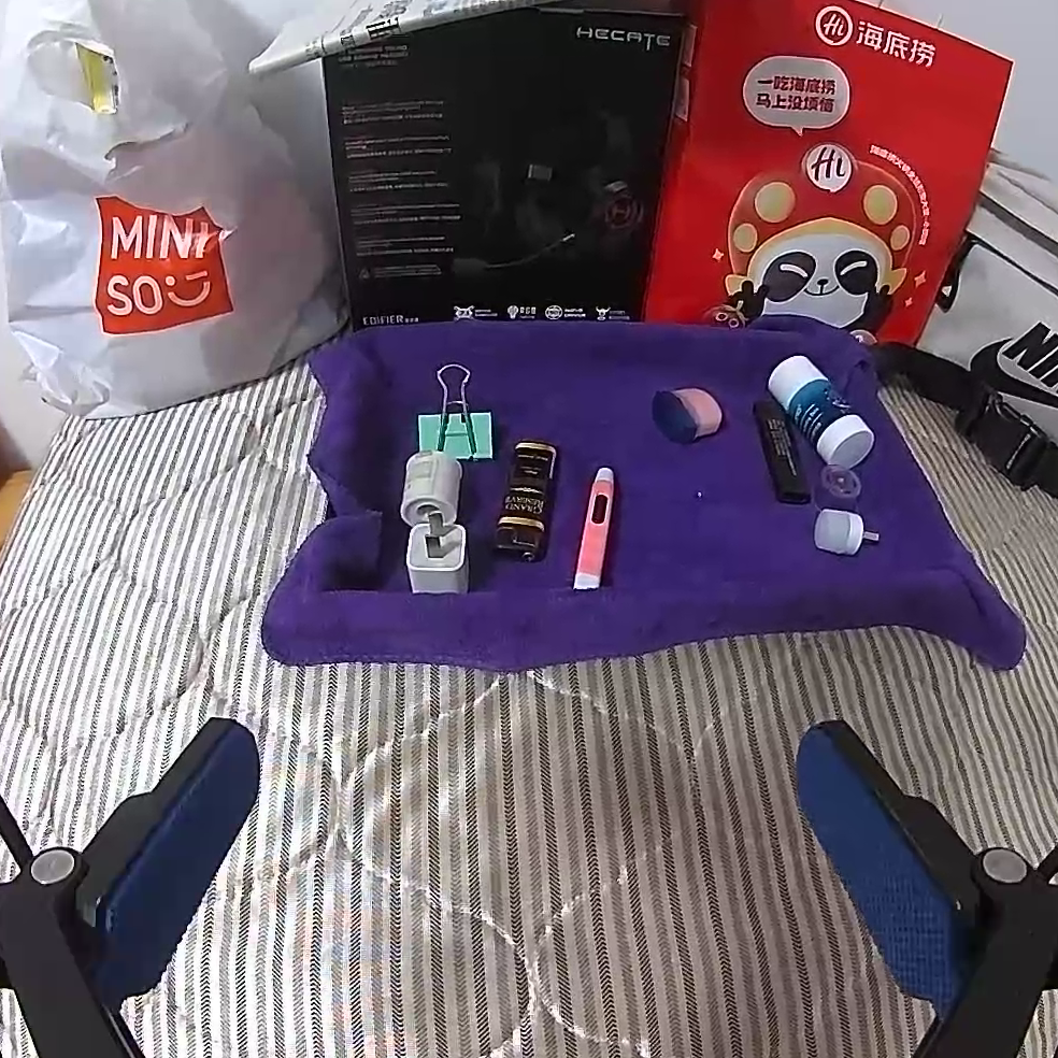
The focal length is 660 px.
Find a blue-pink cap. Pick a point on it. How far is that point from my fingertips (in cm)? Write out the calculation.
Where the fingertips would meet: pixel (526, 708), depth ≈ 13.1 cm
Blue-pink cap: pixel (687, 414), depth ≈ 37.5 cm
Forward = object depth − fingertip depth = 37.5 − 13.1 = 24.4 cm
Right of the fingertips ≈ 9.4 cm
Down from the fingertips ≈ -10.7 cm
Straight-line distance = √(forward² + right² + down²) = √(24.4² + 9.4² + (-10.7)²) = 28.3 cm
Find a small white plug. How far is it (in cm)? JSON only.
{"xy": [843, 532], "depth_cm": 32.2}
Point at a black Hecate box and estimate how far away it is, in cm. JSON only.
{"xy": [497, 169], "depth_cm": 35.8}
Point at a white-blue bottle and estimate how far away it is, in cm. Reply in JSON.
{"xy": [819, 405], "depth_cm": 36.8}
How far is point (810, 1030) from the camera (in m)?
0.189
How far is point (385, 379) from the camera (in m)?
0.388
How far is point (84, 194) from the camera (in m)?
0.274
